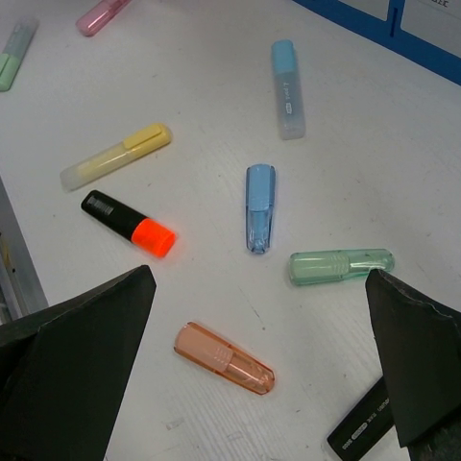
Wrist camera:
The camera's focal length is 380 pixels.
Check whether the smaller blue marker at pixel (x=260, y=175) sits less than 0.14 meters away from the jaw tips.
no
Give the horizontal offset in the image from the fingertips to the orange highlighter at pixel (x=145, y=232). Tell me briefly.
Approximately 0.111 meters left.
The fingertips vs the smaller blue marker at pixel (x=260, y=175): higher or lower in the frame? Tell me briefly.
The fingertips are lower in the frame.
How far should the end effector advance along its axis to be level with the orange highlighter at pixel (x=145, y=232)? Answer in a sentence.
It's 0.133 meters.
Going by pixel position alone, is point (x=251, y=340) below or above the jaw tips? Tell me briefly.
Point (x=251, y=340) appears below the jaw tips in the picture.
